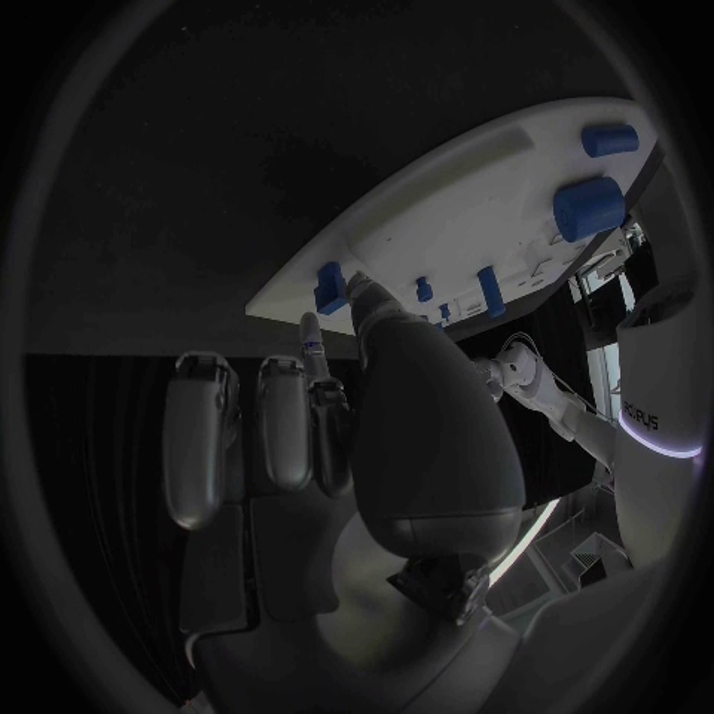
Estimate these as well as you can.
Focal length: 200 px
**Question:** Taking depth into account, what's the distance between point (226, 317) and point (316, 259)? Round it.
**Answer:** 4 inches

**Question:** nearer the camera? point (261, 162) or point (284, 316)
**Answer:** Point (261, 162)

**Question:** depth of point (188, 336)
Round it.
**Answer:** 7 inches

**Question:** How far from point (188, 336) is point (284, 316)? Round it.
**Answer:** 5 inches

